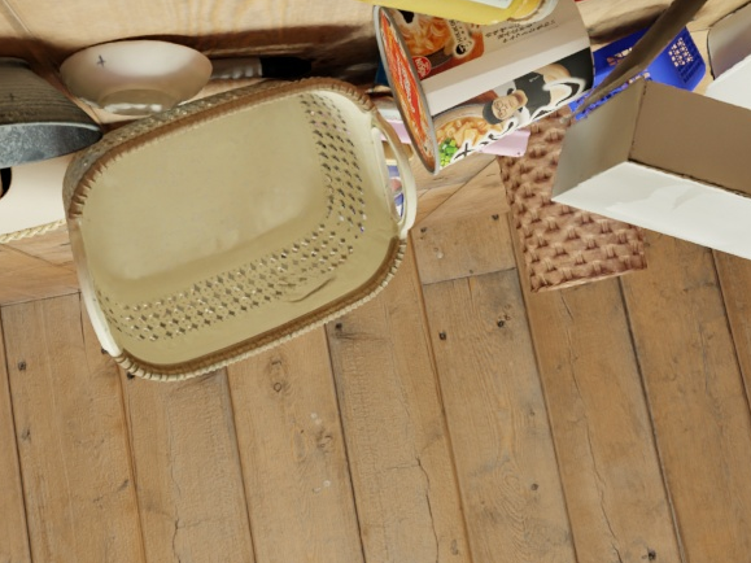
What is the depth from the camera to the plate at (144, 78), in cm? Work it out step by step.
Edges: (61, 79), (212, 71)
Actual span across the view ≈ 10.5 cm
Span in pixels = √((212 - 61)² + (79 - 71)²) = 151 px
Focal length ≈ 1190 px
Distance from the camera = focal length × actual span / span in pixels = 1190 × 10.5 / 151 = 82.7 cm
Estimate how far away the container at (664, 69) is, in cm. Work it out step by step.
Edges: (571, 105), (706, 71)
Actual span across the view ≈ 12.0 cm
Span in pixels = √((706 - 571)² + (105 - 71)²) = 139 px
Distance from the camera = focal length × actual span / span in pixels = 1190 × 12.0 / 139 = 102.7 cm
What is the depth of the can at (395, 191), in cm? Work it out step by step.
Edges: (379, 134), (406, 235)
Actual span across the view ≈ 10.3 cm
Span in pixels = √((406 - 379)² + (235 - 134)²) = 105 px
Distance from the camera = focal length × actual span / span in pixels = 1190 × 10.3 / 105 = 116.7 cm
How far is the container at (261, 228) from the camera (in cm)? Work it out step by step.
Edges: (78, 282), (407, 161)
Actual span across the view ≈ 25.7 cm
Span in pixels = √((407 - 78)² + (282 - 161)²) = 351 px
Distance from the camera = focal length × actual span / span in pixels = 1190 × 25.7 / 351 = 87.1 cm
